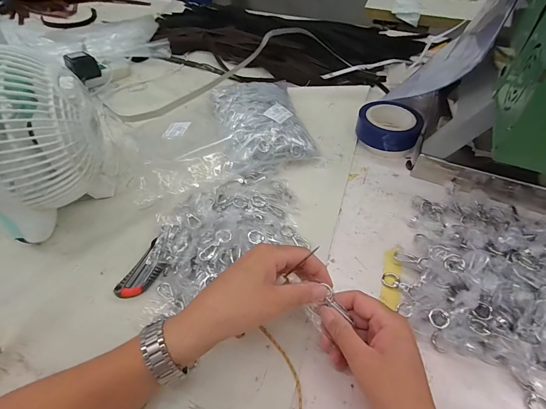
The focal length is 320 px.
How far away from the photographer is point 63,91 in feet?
1.270

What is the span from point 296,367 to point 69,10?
1.413 metres

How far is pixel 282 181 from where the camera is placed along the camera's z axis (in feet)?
1.835

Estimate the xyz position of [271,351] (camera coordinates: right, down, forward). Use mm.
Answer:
(-2, 168, 365)

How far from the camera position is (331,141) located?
642 millimetres

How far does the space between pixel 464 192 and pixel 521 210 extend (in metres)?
0.085

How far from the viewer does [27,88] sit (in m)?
0.368

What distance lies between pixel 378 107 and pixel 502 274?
0.369 meters

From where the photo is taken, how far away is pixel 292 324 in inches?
15.17

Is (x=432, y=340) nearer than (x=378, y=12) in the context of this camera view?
Yes

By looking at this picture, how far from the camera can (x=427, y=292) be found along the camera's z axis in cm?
37.9

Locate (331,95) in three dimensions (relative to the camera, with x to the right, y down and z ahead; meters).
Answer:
(0.136, -0.256, 0.748)

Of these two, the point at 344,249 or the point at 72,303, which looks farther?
the point at 344,249

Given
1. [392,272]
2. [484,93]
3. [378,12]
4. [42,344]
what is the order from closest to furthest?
[42,344], [392,272], [484,93], [378,12]

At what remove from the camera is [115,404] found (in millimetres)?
295

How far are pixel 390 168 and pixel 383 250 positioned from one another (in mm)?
192

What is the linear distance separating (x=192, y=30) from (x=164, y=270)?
30.40 inches

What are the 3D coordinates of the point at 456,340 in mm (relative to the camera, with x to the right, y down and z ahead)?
(204, 152, 356)

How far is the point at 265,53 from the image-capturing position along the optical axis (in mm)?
850

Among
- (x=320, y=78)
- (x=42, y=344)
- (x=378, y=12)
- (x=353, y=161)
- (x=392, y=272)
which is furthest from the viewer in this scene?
(x=378, y=12)

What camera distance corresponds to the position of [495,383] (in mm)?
349

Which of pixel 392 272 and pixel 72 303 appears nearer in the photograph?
pixel 72 303

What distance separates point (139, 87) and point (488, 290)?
80.1 centimetres
